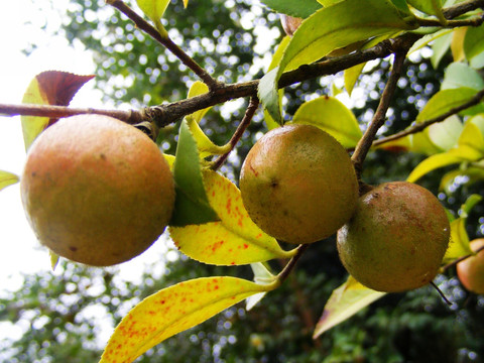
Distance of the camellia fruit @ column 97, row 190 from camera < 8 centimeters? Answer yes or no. no
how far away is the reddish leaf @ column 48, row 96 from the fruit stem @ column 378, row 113 roughly 10.5 centimeters
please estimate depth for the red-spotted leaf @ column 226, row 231 roughly 21.4 centimeters
